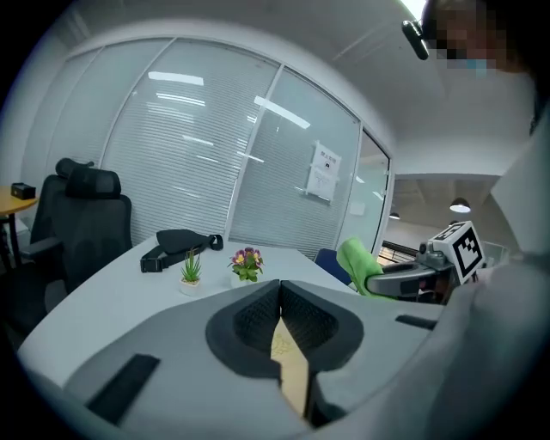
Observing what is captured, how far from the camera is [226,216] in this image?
0.85 m

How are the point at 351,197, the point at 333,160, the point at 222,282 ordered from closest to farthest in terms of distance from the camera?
the point at 222,282
the point at 333,160
the point at 351,197

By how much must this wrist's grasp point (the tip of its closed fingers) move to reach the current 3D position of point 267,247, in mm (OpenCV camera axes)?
(-79, 166, 838)

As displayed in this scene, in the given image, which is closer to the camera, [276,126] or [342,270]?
[276,126]

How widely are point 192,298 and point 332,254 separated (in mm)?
1022

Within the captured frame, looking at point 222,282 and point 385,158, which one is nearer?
point 222,282

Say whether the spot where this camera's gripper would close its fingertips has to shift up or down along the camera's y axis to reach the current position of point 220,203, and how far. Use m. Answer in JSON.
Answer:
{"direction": "up", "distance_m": 0.150}

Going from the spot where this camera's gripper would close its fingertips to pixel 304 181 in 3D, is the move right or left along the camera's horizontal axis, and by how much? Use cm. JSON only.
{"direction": "right", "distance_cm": 22.0}

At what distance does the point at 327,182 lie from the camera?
1.11 meters

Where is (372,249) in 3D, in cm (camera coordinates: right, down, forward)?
(146.3, 49.2, 169.9)

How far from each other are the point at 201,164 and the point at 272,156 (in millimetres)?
502

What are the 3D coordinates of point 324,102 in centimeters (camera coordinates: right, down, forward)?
(47.1, -115.2, 99.7)

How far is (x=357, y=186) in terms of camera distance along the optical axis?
1.35m

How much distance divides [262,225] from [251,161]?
0.48 meters

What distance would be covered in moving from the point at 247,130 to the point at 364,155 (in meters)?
1.45

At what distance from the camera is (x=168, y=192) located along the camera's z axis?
0.68 meters

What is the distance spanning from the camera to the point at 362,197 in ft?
4.68

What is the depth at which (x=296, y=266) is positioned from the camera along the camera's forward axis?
71.5 centimetres

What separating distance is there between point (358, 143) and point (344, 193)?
66.5 centimetres

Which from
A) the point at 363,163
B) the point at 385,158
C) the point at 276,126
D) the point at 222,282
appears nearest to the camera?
the point at 222,282

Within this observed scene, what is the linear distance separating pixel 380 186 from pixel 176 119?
2.43 meters

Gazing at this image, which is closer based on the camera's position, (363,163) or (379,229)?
(363,163)

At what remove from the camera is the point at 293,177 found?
39.41 inches

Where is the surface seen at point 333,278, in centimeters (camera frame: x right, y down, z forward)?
(30.6, 33.7, 64.1)

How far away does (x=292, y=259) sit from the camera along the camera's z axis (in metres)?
0.83

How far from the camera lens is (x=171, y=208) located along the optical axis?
69.9 centimetres

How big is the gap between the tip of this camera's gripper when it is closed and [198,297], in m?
0.35
